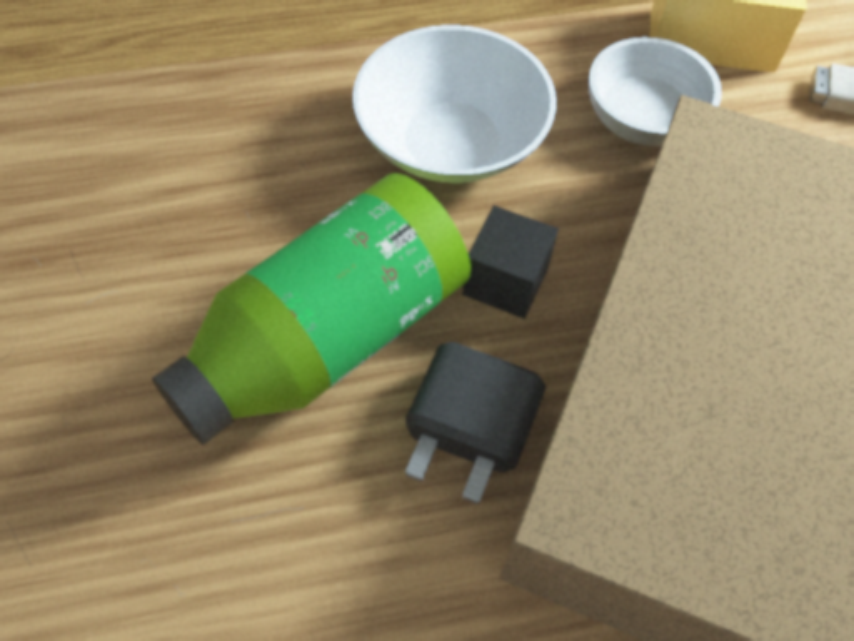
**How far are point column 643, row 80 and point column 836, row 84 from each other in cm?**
Roughly 9.1 cm.

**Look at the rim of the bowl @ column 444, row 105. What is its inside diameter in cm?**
Roughly 8.5 cm.

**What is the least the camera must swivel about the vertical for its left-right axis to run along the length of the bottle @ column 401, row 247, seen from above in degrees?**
Roughly 43°.

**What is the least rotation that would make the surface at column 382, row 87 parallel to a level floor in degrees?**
Roughly 53°.

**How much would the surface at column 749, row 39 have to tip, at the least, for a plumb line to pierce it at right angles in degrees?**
Roughly 90°.

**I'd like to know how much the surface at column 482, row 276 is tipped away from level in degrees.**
Roughly 90°.

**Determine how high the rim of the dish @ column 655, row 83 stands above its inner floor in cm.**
Roughly 1.6 cm.

